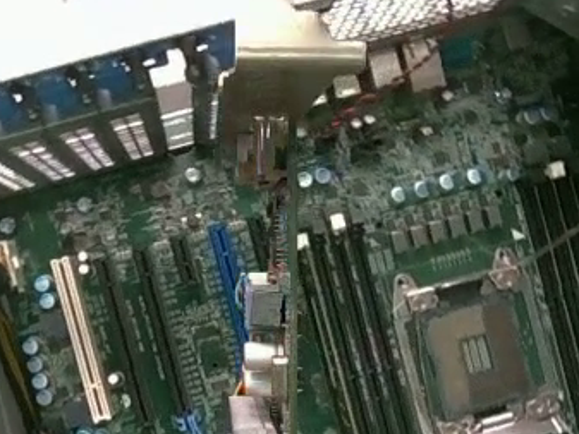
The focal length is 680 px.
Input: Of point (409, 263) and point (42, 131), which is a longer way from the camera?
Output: point (409, 263)
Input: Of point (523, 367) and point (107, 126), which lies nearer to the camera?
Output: point (107, 126)
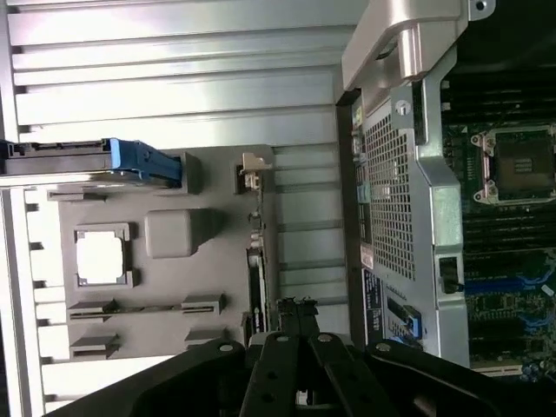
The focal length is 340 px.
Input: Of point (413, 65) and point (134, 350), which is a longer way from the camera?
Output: point (134, 350)
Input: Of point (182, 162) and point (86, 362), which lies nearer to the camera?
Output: point (182, 162)
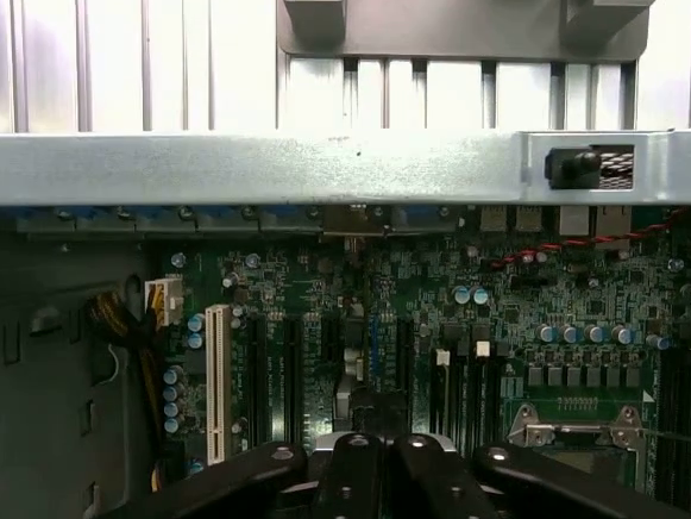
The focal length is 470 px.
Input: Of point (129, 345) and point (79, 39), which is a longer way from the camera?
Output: point (79, 39)
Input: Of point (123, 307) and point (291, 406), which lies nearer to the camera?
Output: point (123, 307)
